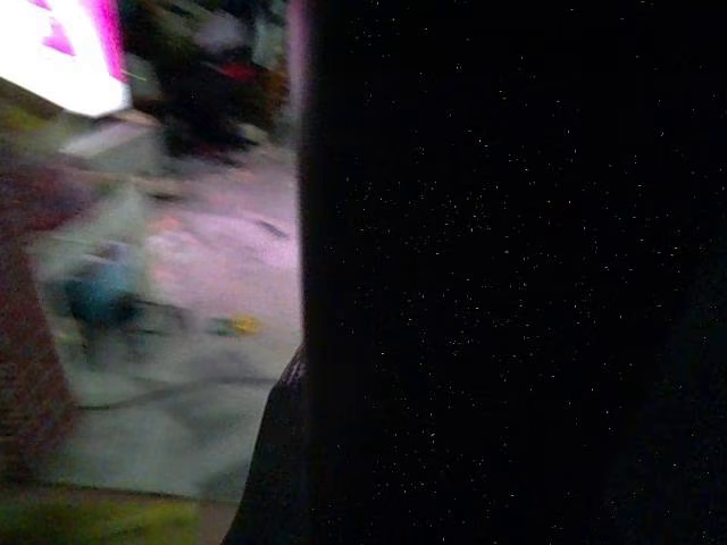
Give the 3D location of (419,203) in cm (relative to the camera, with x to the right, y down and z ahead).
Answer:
(0.6, -0.7, 5.2)

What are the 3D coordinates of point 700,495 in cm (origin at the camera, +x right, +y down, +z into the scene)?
(4.4, 2.9, 6.0)

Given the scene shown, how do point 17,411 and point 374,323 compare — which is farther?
point 17,411

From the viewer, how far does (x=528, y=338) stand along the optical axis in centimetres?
5.6

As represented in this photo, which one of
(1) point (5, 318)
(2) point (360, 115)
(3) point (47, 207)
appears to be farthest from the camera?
(3) point (47, 207)

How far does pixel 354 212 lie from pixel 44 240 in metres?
1.02

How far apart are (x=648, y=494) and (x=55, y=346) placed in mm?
1072

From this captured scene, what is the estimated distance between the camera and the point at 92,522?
0.83 metres

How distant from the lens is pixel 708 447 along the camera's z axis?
2.32 inches

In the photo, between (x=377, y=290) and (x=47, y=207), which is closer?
(x=377, y=290)

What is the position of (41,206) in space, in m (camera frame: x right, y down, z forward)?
(-0.653, -0.130, 0.924)

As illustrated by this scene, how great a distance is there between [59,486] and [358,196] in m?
1.11

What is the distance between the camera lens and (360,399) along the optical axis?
0.196ft

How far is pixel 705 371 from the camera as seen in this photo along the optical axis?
56 mm

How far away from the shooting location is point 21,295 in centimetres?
80.4

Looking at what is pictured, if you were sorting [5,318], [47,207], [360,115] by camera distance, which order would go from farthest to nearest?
1. [47,207]
2. [5,318]
3. [360,115]

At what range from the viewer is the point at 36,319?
33.33 inches

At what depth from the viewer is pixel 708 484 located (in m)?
0.06

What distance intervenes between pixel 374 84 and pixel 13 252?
0.94m

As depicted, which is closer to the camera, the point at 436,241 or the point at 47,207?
the point at 436,241

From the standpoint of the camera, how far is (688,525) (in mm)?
61

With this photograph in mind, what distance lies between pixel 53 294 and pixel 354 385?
1033mm
